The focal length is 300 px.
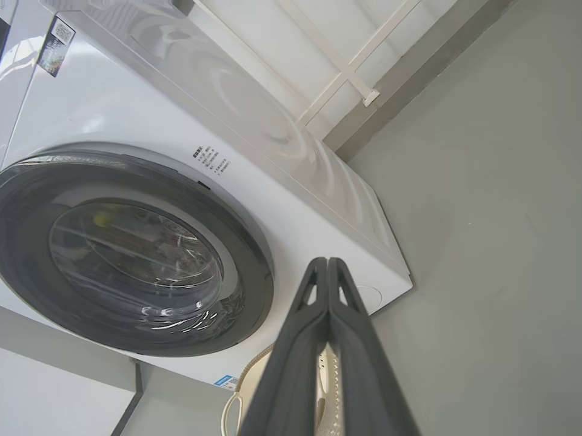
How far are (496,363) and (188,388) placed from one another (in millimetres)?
1084

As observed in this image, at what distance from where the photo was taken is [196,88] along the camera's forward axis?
17.24 inches

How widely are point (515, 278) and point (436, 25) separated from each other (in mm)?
943

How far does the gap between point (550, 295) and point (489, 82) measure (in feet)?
2.007

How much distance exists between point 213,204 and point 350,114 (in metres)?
0.832

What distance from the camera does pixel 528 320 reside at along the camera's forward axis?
1.256ft

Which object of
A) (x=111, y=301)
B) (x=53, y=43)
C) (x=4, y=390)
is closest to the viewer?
(x=53, y=43)

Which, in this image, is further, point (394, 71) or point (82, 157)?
point (394, 71)

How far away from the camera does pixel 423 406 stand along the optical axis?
0.442m

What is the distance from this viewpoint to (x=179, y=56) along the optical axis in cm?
46.5

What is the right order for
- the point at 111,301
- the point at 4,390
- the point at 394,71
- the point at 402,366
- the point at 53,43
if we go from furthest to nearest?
1. the point at 4,390
2. the point at 394,71
3. the point at 111,301
4. the point at 402,366
5. the point at 53,43

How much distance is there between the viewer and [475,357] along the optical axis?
1.364 feet

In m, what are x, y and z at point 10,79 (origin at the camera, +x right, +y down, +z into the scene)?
(-0.337, -0.168, 0.370)

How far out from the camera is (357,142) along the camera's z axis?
1.063 meters

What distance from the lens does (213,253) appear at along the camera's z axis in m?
0.484

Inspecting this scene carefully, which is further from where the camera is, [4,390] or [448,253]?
[4,390]

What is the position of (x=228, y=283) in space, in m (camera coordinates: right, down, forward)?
(-0.106, 0.113, 0.524)

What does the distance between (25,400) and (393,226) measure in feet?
5.638

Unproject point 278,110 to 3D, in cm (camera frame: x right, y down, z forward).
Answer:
(-2.6, -23.1, 64.3)

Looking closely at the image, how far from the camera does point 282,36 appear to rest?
954mm

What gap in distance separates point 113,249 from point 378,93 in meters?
0.924

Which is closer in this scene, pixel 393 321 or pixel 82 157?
pixel 82 157

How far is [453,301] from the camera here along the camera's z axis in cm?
49.1
